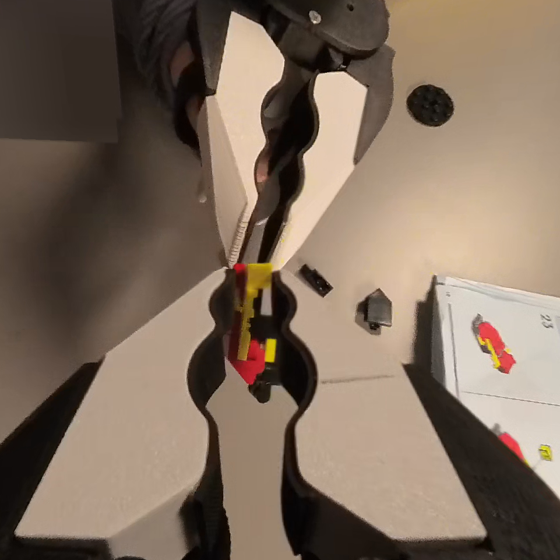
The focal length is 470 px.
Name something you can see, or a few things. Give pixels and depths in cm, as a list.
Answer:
- yellow brick (259, 274): 15.3 cm
- booklet (531, 393): 25.8 cm
- assembly (249, 338): 15.4 cm

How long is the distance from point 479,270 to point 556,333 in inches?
2.23

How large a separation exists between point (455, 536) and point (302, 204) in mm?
129

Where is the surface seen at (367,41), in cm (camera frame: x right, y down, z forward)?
(3.7, -10.1, 21.4)

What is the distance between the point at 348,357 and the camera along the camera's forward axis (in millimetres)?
98

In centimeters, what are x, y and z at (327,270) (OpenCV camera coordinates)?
(2.7, -0.4, 28.4)

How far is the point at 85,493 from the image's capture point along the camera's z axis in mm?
66

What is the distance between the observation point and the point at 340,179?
190 millimetres

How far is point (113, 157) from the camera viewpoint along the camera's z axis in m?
0.287

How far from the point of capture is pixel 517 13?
0.394 meters

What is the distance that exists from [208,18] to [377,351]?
0.148 meters

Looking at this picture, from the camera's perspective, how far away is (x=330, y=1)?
0.211 metres

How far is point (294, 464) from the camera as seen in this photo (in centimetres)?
7.3

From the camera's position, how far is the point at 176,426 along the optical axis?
0.079 meters
